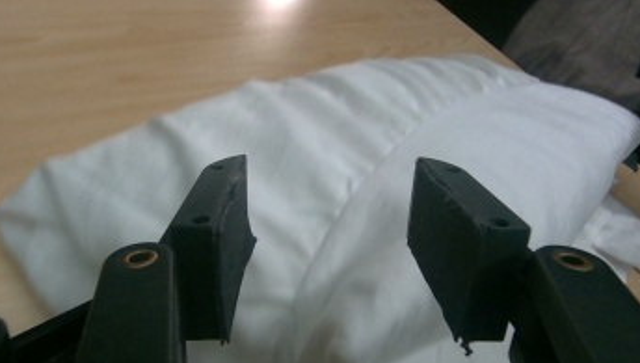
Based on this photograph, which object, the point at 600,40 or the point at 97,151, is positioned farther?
the point at 600,40

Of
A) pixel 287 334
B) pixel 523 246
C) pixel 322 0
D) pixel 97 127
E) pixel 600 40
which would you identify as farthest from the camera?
pixel 600 40

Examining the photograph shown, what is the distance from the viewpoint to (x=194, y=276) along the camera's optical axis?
2.95 inches

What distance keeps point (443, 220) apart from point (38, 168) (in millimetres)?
217

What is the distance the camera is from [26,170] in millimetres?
206

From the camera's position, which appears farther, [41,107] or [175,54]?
[175,54]

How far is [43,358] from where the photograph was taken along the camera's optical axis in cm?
6.0

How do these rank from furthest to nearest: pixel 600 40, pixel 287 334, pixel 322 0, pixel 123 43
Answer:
pixel 600 40 > pixel 322 0 > pixel 123 43 > pixel 287 334

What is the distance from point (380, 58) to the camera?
432mm

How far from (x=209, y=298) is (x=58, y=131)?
0.210 metres

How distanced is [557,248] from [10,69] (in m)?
0.307

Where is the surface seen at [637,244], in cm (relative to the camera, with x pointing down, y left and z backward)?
(5.5, -27.3, -36.5)

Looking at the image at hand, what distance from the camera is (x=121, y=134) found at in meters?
0.245

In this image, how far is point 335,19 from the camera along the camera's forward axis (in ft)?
1.531

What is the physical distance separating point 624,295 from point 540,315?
1.2cm

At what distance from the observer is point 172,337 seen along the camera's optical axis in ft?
0.171

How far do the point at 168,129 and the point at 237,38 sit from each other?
0.471 ft

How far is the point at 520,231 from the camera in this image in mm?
74

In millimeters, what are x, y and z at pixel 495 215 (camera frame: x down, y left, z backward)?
(6, -33, -79)

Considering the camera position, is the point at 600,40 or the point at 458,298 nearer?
the point at 458,298

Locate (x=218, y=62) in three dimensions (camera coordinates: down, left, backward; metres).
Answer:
(-0.100, 0.085, -0.332)

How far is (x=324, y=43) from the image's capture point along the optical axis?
41.9 centimetres

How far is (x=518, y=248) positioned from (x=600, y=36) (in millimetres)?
1397
